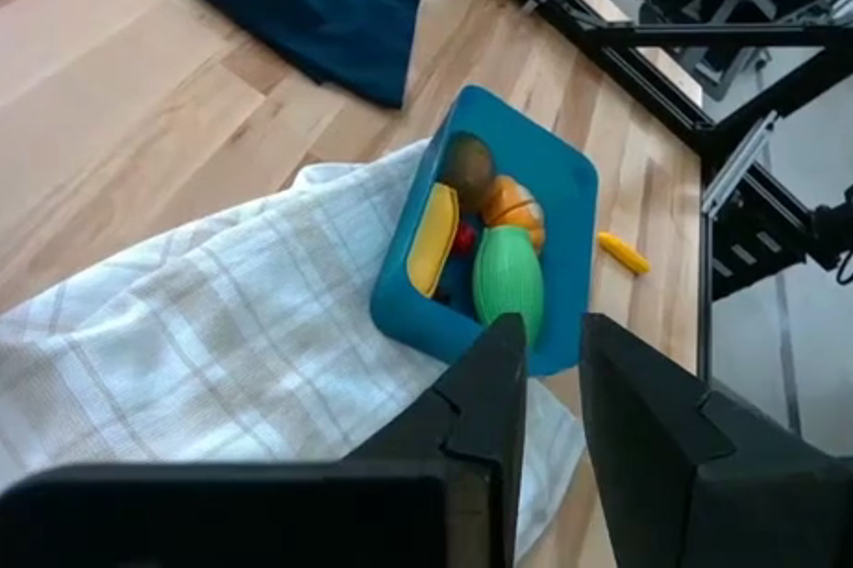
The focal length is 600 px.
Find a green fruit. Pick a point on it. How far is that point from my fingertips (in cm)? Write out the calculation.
Where the fingertips would meet: at (562, 344), depth ~ 11.0 cm
Green fruit: at (509, 280), depth ~ 39.8 cm
Forward = object depth - fingertip depth = 39.8 - 11.0 = 28.8 cm
Right of the fingertips ~ -0.8 cm
Down from the fingertips ~ 0.8 cm
Straight-line distance = sqrt(forward**2 + right**2 + down**2) = sqrt(28.8**2 + (-0.8)**2 + 0.8**2) = 28.8 cm
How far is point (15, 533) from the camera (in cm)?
3.6
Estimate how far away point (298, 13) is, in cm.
46.0
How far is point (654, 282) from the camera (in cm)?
61.2
